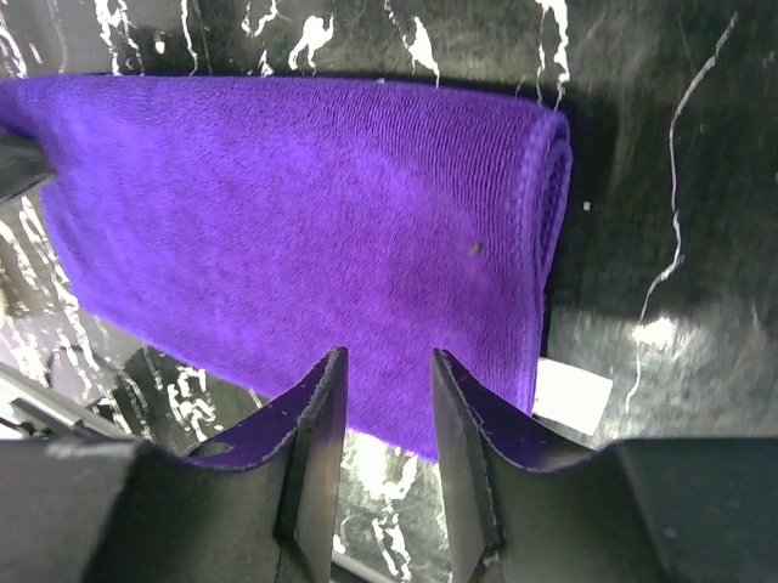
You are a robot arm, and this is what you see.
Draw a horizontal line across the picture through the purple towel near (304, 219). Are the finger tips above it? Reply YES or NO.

NO.

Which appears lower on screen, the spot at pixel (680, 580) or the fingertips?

The spot at pixel (680, 580).

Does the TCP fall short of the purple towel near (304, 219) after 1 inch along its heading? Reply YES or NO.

YES.

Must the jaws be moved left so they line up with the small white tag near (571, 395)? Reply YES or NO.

NO.

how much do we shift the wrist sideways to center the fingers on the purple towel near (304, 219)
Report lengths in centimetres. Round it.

Left by 3 centimetres.

